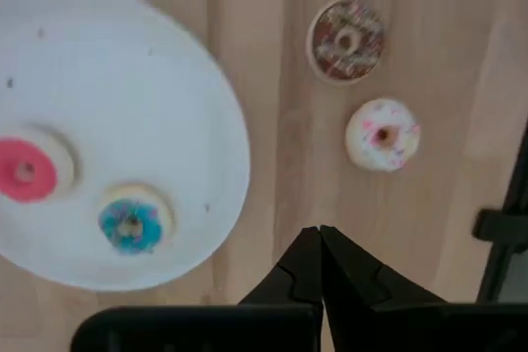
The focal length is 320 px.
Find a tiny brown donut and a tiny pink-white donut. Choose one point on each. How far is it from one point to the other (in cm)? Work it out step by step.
Tiny brown donut: pixel (345, 34), depth ≈ 18.9 cm
Tiny pink-white donut: pixel (27, 165), depth ≈ 19.9 cm
Offset across the image ≈ 21.5 cm
Depth offset = 19.9 - 18.9 = 1.0 cm
Straight-line distance = √(offset across the image² + depth offset²) = √(21.5² + 1.0²) = 21.5 cm
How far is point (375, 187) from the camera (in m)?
0.240
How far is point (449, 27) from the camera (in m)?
0.207
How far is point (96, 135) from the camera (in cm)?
21.0
